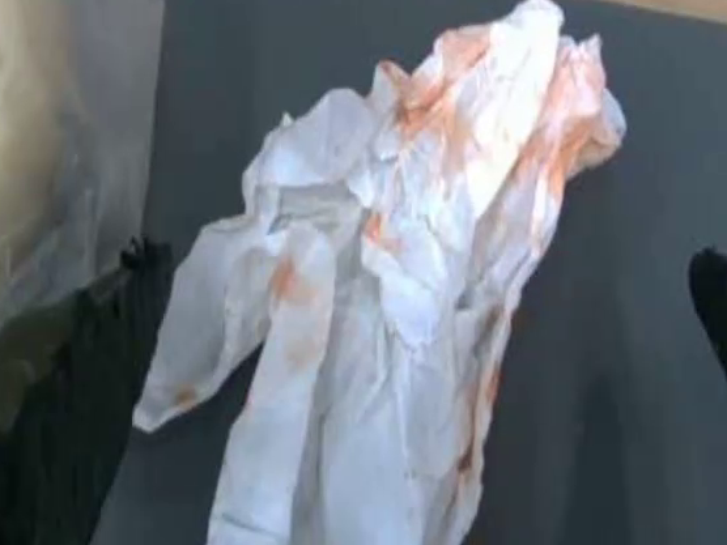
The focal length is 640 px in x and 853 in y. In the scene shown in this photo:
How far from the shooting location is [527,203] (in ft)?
0.440

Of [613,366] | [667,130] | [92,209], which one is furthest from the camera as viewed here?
[667,130]

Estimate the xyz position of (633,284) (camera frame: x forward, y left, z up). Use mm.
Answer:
(152, -65, -2)

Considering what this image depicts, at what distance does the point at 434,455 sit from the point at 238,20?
0.103m

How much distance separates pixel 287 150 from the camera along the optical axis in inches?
5.12

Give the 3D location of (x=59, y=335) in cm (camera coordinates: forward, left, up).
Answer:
(9.1, 4.3, -0.7)

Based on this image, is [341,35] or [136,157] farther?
[341,35]

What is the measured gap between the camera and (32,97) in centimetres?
9.7

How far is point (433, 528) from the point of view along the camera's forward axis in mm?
115

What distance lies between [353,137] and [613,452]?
0.245 ft

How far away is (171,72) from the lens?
0.527 feet

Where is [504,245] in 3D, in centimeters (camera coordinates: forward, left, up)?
(13.1, -2.9, 0.4)

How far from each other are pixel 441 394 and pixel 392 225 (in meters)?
0.027

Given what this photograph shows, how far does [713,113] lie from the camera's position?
177 mm

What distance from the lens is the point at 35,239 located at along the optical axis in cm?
10.1

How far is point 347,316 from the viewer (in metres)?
0.122

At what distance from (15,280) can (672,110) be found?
0.163m

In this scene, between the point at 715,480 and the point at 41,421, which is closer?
the point at 41,421

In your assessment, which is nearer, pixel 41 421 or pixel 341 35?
pixel 41 421

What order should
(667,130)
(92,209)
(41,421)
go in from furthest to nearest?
(667,130) → (92,209) → (41,421)

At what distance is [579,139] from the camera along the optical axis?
5.66 inches

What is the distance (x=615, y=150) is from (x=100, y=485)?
136 millimetres
